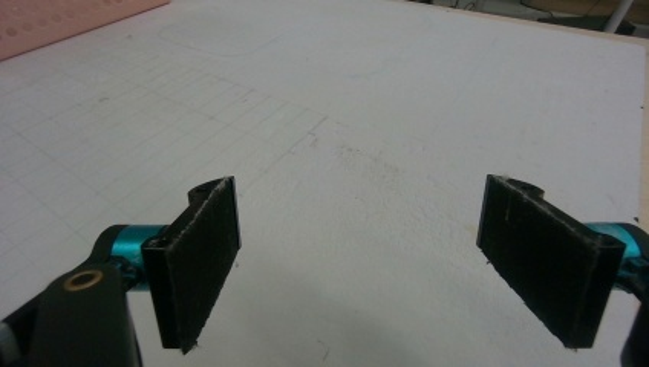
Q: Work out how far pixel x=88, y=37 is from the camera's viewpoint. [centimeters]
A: Around 39.2 centimeters
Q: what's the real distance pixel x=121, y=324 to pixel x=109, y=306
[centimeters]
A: Around 0.6 centimeters
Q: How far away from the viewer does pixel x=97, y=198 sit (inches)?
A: Around 8.1 inches
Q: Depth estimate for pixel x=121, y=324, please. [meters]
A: Around 0.049 meters
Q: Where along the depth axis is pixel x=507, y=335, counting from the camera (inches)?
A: Around 5.5 inches
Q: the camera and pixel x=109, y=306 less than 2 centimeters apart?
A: Nope
